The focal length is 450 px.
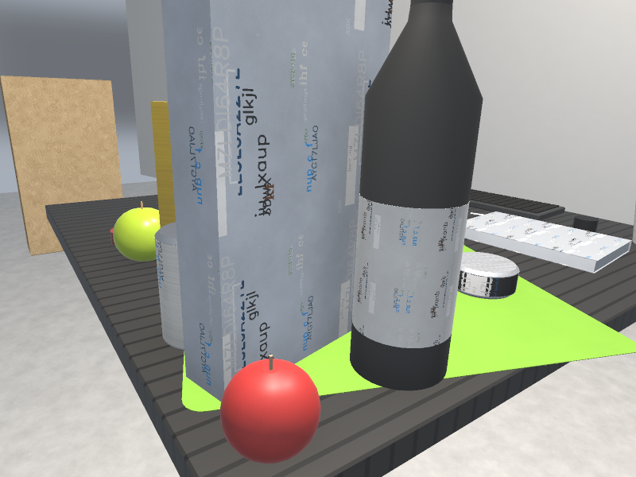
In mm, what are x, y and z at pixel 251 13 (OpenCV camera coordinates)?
(-42, -144, 288)

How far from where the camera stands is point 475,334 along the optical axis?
1.534ft

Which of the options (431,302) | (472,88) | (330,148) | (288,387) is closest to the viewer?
(288,387)

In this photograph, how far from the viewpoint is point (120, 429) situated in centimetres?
126.4

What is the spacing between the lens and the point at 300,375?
29.4 centimetres

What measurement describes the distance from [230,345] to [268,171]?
0.133 m

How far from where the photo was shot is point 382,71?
1.082 ft

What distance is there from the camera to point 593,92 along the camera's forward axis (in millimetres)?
2402

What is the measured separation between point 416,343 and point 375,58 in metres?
0.247

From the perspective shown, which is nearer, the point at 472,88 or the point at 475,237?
the point at 472,88

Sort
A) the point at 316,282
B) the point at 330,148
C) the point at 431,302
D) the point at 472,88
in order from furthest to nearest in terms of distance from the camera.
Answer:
the point at 316,282 > the point at 330,148 > the point at 431,302 > the point at 472,88

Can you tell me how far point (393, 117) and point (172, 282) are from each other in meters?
0.234

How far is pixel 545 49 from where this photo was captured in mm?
2491

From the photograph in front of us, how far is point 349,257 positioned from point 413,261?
102mm

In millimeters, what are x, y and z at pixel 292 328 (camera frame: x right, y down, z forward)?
(-22, 78, 391)

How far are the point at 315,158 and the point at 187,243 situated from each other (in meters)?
0.121

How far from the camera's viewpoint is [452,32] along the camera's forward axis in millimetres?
318

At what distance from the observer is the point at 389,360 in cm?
36.7

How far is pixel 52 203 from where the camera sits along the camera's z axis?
2545 millimetres

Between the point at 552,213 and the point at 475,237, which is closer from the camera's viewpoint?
the point at 475,237

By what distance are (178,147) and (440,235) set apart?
0.200 m

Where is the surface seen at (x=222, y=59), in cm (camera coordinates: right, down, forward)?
(-5.9, -11.1, 27.9)
